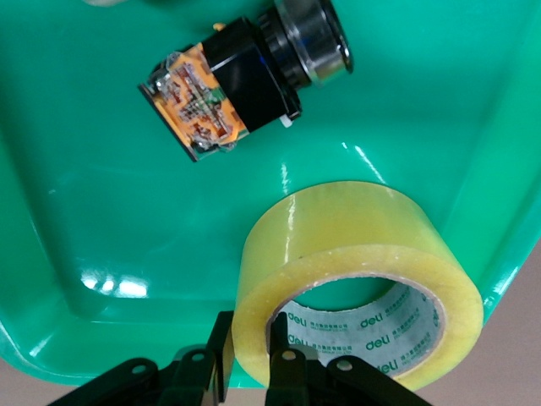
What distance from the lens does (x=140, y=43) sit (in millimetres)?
122

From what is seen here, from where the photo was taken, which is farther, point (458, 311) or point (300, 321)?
point (300, 321)

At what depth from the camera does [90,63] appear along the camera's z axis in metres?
0.125

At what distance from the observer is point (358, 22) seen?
0.120m

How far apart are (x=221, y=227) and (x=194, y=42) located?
8.7 centimetres

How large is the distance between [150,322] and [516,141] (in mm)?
219

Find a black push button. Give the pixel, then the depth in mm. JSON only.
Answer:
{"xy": [245, 80], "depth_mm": 105}

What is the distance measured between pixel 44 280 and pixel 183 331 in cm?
8.4

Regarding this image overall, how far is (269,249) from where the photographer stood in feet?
0.443

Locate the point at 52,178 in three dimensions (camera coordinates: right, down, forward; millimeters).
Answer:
(-103, -13, 152)

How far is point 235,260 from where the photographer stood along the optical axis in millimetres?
182

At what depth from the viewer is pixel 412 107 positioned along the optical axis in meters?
0.138

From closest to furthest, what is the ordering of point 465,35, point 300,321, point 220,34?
point 220,34 < point 465,35 < point 300,321

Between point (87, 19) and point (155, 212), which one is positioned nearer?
point (87, 19)

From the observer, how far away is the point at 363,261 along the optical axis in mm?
117

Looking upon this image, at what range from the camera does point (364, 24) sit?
121 mm

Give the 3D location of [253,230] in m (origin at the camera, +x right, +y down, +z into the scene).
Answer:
(-0.010, 0.012, 0.166)

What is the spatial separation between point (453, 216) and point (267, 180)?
0.098m

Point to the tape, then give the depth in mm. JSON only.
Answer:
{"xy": [355, 254], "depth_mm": 116}
